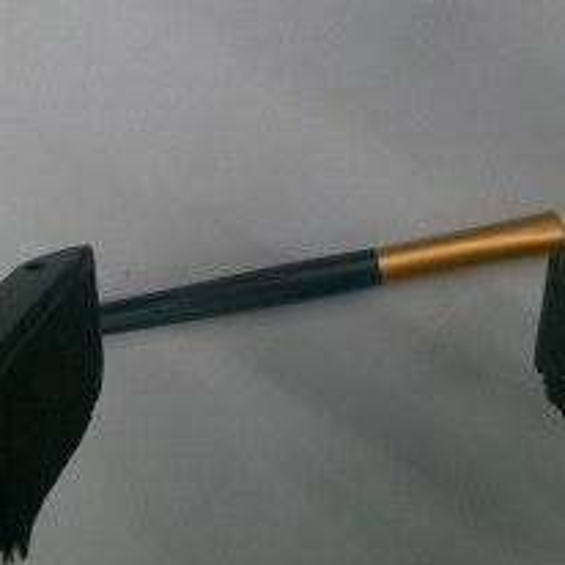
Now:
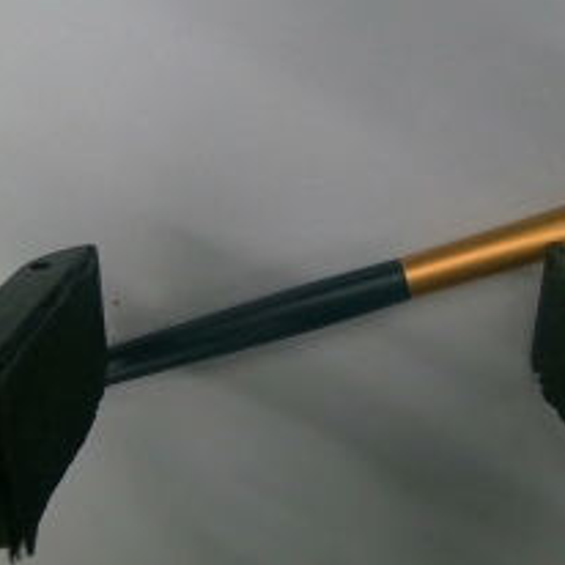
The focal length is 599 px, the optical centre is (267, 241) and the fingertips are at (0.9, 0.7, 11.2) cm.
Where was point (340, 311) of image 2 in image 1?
[321, 288]
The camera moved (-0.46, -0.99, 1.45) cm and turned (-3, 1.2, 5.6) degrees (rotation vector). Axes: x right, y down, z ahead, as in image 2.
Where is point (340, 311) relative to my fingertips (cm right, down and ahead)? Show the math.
In image 1: (321, 288)
Lens distortion: small
Without the rotation = (321, 288) rotated by (3, -1.2, -5.6) degrees = (311, 252)
Disparity in y = 252 - 311 = -59 px
Pixels from centre = 252 - 241 = 11 px
Depth = (focal length * move down - pixels from centre * move ahead) / disparity = (599 * (-0.99) - 11 * 1.45) / (-59) = (-593.01 - 15.95) / (-59) = -608.96 / (-59) = 10.3 cm
Right of the camera = (x - centre x) * depth / focal length = (340 - 267) * 10.3 / 599 = 1.3 cm
Down from the camera = (y - centre y) * depth / focal length = (311 - 241) * 10.3 / 599 = 1.2 cm
Offset = (right, down, depth) - fingertips = (1.3, 1.2, 10.3) - (0.9, 0.7, 11.2) = (0.4, 0.5, -0.9) cm
Between the fingers? yes
